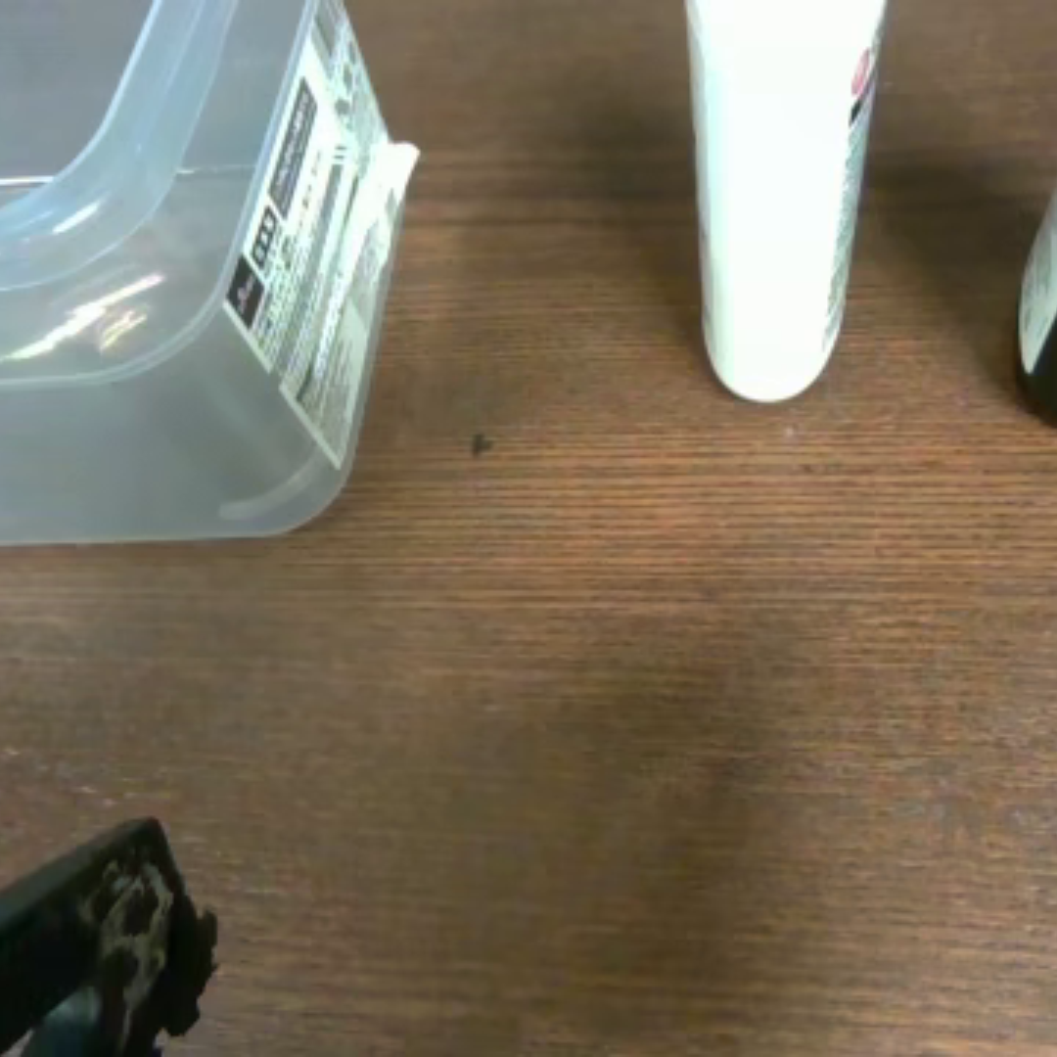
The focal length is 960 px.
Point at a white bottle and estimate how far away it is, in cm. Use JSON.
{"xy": [788, 54], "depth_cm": 13.2}
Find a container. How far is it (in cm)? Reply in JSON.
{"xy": [57, 195], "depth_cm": 12.0}
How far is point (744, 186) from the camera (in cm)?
15.4
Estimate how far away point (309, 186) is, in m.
0.183
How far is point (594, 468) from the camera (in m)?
0.210
